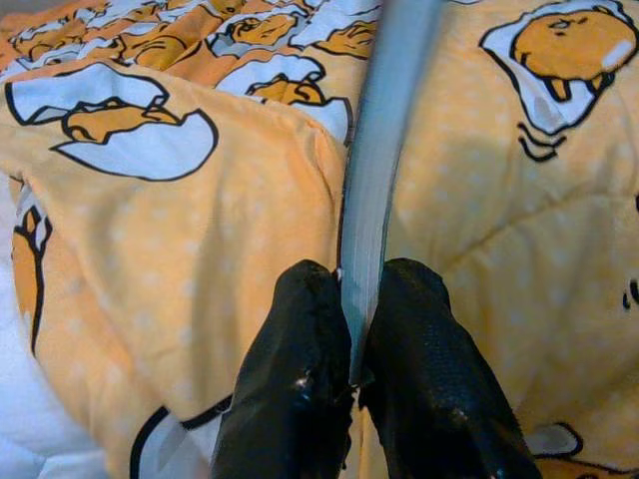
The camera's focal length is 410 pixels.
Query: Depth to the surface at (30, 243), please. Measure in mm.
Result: About 288 millimeters
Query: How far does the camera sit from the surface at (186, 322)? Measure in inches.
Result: About 9.3 inches
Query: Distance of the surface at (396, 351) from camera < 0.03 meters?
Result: Nope
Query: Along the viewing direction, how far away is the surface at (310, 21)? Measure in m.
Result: About 0.611 meters
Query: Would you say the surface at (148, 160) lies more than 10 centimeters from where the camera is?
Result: Yep
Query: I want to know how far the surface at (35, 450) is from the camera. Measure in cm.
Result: About 25.5 centimeters
